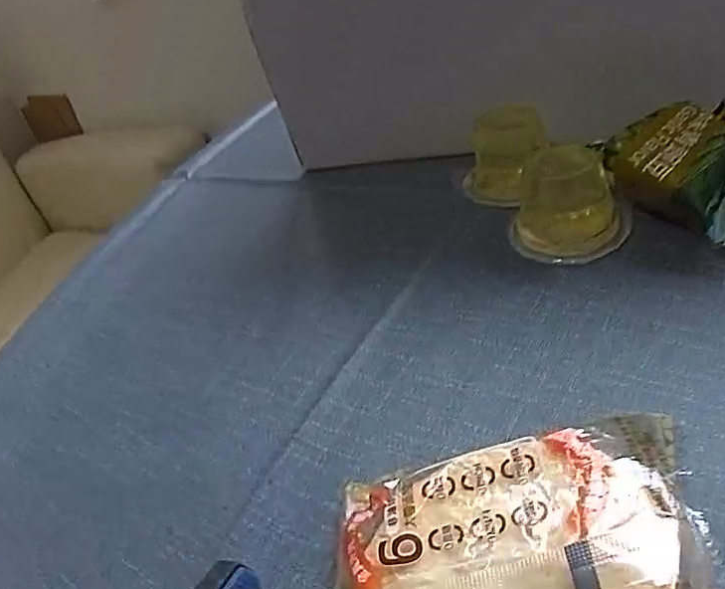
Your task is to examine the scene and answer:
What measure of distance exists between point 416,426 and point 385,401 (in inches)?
0.60

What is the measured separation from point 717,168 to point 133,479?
235 mm

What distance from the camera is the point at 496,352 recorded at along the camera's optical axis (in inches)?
7.52

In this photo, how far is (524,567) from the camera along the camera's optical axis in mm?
117

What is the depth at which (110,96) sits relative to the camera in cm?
97.3

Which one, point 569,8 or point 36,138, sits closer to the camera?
point 569,8

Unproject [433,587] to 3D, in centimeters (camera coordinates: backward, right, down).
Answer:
(-12.2, 1.4, 6.3)

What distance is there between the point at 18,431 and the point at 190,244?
0.129m

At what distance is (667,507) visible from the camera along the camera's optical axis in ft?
0.378

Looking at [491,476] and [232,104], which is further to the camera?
[232,104]

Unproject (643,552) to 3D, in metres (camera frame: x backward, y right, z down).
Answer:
(-0.108, 0.056, 0.053)

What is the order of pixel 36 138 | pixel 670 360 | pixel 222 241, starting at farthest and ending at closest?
1. pixel 36 138
2. pixel 222 241
3. pixel 670 360

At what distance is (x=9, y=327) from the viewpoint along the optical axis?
94.9 cm

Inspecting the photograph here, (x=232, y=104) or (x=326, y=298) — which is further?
(x=232, y=104)

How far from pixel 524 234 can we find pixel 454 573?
0.455ft

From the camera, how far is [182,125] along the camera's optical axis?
0.912 metres

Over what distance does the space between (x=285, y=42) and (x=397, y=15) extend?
0.058 meters

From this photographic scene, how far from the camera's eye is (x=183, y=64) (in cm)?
81.4

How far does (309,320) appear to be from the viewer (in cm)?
23.4

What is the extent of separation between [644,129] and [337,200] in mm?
147

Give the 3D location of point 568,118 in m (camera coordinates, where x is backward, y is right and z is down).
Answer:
(-0.259, 0.089, -0.082)

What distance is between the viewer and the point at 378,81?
0.919 ft

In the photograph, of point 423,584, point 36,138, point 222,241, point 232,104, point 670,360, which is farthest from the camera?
point 36,138
